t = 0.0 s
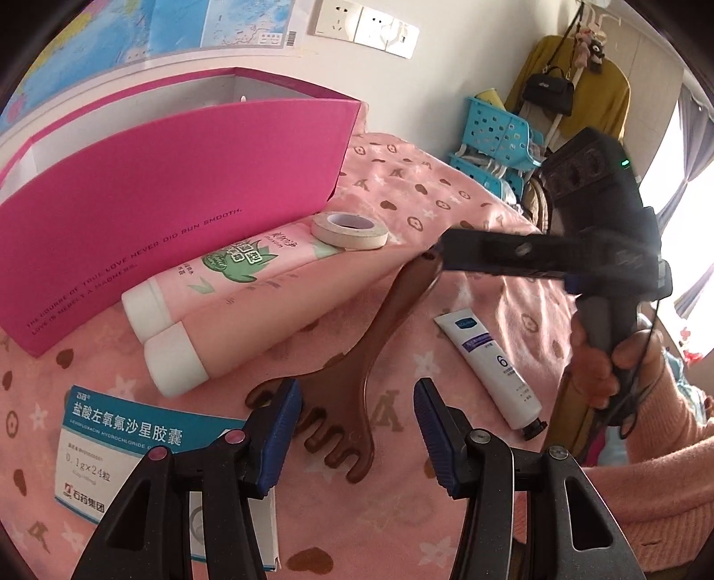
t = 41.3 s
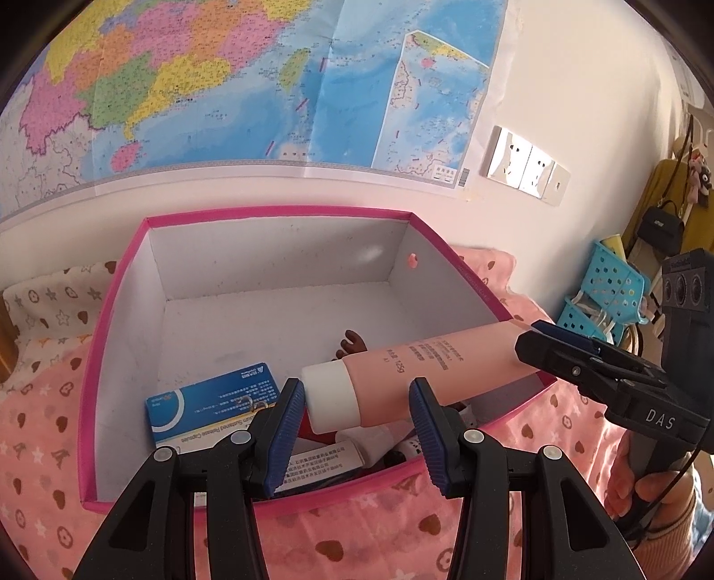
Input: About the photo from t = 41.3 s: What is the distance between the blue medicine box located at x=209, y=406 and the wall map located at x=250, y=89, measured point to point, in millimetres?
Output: 267 millimetres
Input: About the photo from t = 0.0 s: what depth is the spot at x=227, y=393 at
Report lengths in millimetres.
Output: 117 millimetres
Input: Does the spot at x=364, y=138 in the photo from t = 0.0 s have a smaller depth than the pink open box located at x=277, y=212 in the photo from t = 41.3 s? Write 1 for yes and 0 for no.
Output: 0
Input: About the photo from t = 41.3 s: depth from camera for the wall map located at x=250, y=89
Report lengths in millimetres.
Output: 173 millimetres
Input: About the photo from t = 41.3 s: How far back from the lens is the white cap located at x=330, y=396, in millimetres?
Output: 117 millimetres
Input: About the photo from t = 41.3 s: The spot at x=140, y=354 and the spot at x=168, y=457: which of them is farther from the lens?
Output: The spot at x=140, y=354
